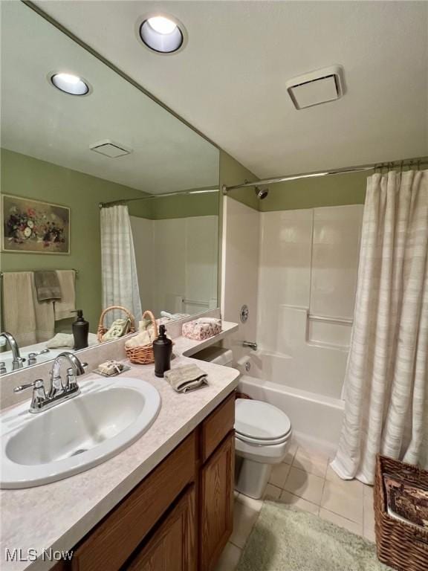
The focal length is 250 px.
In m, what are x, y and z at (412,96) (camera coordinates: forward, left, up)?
(1.29, -1.02, 0.98)

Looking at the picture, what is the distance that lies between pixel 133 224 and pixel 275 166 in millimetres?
1527

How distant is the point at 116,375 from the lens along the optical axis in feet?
3.51

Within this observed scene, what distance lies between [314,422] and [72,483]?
5.98 feet

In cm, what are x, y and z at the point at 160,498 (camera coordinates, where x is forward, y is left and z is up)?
(72, 15, -61)

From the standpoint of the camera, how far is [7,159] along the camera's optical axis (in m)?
0.86

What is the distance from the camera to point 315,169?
234 centimetres

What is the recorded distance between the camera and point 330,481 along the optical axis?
166 cm

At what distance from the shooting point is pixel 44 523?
483mm

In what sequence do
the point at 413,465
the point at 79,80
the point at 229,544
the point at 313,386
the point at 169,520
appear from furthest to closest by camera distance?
the point at 313,386 > the point at 413,465 > the point at 229,544 > the point at 79,80 > the point at 169,520

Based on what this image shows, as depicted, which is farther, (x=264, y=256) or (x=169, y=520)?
(x=264, y=256)

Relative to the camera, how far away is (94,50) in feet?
3.44

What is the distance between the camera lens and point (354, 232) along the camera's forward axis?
232 cm

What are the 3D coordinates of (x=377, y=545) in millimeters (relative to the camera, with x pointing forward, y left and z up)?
(1230, -807, -1278)

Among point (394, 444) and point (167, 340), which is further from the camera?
point (394, 444)

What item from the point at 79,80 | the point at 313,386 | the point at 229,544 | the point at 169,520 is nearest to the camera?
the point at 169,520

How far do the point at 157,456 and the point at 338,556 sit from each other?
1.25 m

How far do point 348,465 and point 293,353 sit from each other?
3.46 ft

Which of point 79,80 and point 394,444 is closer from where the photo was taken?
point 79,80

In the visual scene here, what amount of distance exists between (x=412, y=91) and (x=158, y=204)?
1.45m

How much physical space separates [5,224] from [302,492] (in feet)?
6.87

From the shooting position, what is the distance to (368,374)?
169 centimetres

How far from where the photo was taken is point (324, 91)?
1.25 m
